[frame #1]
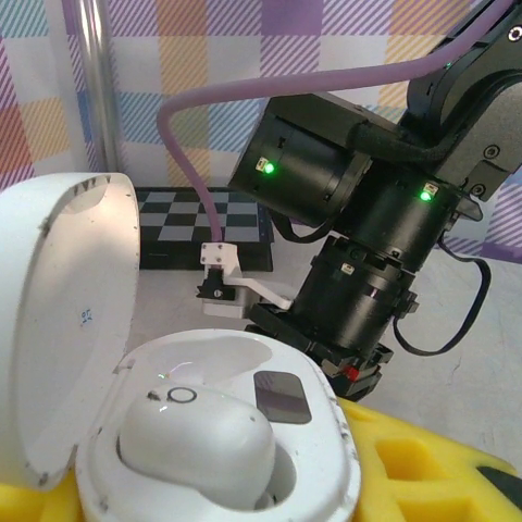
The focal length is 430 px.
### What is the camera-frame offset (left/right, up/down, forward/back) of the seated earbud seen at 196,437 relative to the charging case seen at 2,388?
Right 0.7 inches, down 0.4 inches and forward 0.6 inches

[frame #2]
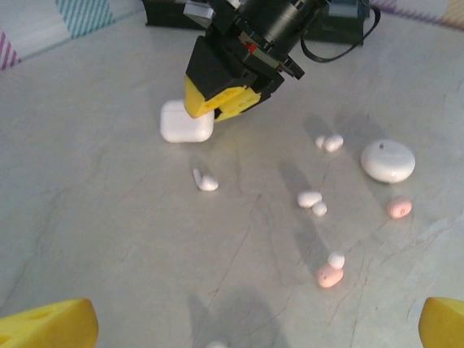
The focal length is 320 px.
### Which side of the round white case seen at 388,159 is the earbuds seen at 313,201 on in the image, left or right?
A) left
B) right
A

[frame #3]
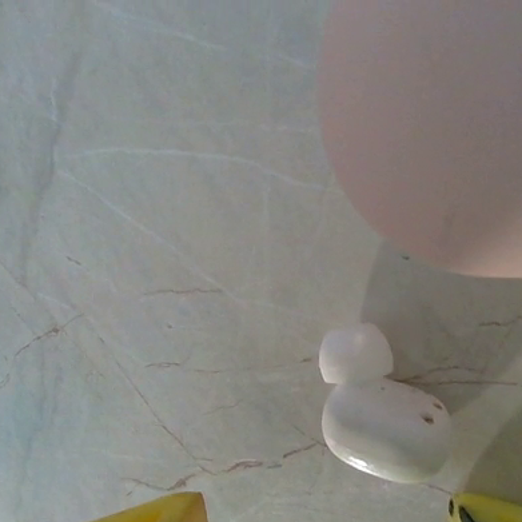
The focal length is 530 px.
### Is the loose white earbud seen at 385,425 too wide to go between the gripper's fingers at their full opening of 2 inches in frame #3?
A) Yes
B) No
B

